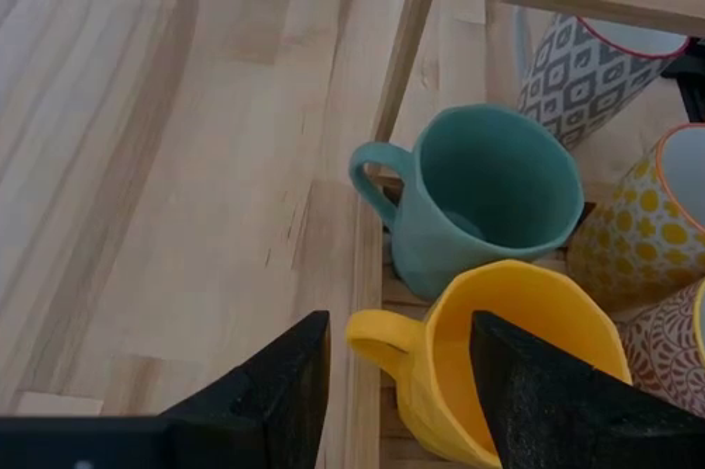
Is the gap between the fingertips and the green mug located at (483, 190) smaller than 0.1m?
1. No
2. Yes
1.
